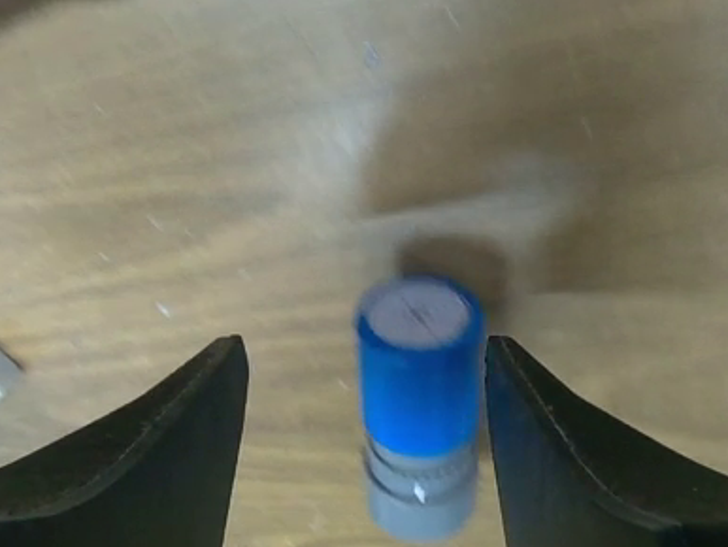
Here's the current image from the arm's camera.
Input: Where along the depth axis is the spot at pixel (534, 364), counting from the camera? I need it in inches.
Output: 4.8 inches
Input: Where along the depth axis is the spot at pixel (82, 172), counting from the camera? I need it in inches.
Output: 7.6 inches
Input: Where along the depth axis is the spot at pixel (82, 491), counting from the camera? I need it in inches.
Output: 3.1 inches
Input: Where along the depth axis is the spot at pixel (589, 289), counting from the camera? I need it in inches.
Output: 6.1 inches
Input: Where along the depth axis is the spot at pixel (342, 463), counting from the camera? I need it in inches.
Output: 8.8 inches
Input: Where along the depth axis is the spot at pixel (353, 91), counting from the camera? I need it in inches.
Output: 5.9 inches
